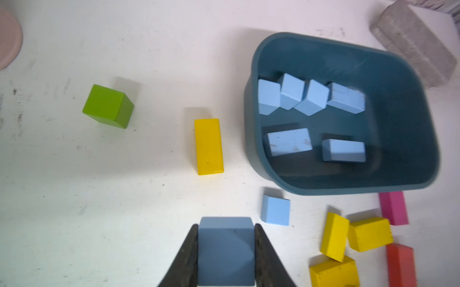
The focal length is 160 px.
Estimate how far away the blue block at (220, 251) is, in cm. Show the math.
Real size ≈ 2.8 cm
Opposite edges: (198, 251), (254, 251)
Size in pixels = 254 - 198 = 56 px
Distance from the camera = focal length * real size / size in pixels = 160 * 2.8 / 56 = 8.0 cm
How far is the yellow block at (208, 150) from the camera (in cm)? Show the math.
Real size ≈ 5.6 cm
Opposite edges: (206, 119), (211, 173)
Size in pixels = sqrt((211 - 206)^2 + (173 - 119)^2) = 54 px
Distance from the camera = focal length * real size / size in pixels = 160 * 5.6 / 54 = 16.6 cm
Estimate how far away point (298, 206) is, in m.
0.216
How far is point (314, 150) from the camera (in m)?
0.235
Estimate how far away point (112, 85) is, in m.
0.192
